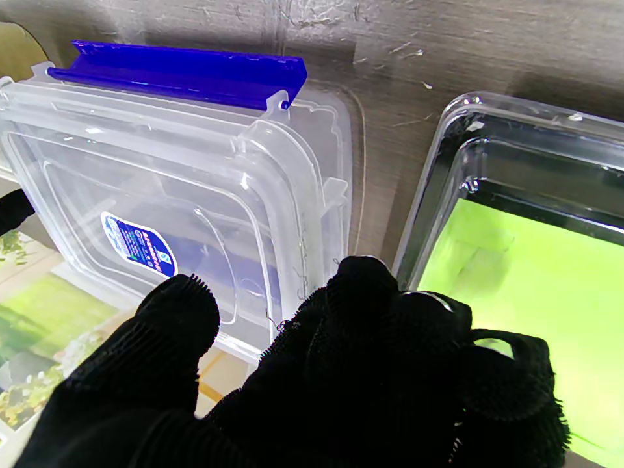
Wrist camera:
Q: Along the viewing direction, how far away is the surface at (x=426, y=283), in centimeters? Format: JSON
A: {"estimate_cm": 15.2}
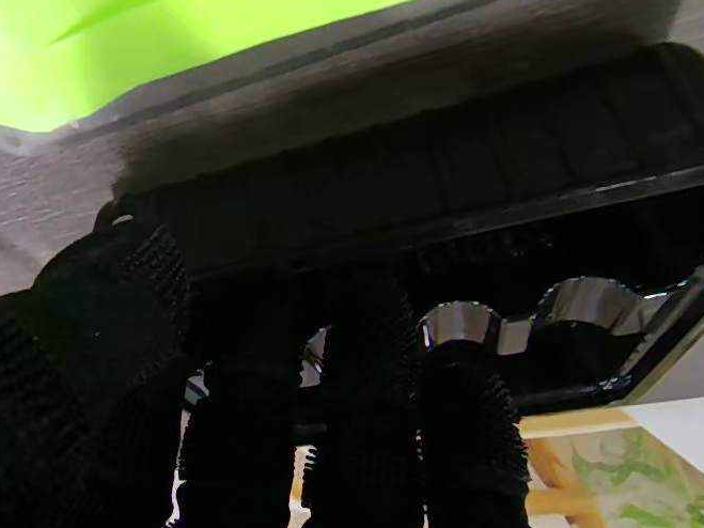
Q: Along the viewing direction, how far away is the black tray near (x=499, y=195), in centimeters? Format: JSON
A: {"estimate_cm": 10.9}
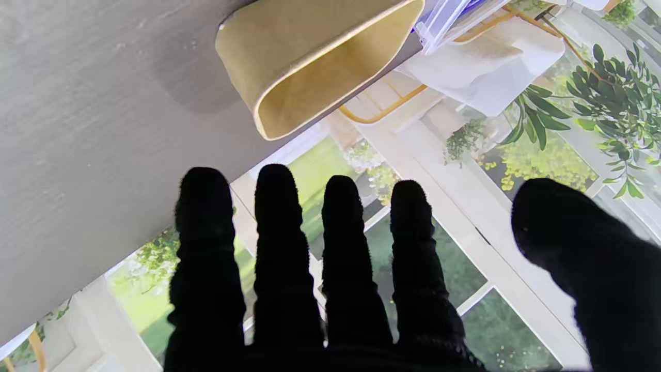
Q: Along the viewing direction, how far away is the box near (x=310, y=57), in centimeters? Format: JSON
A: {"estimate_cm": 18.5}
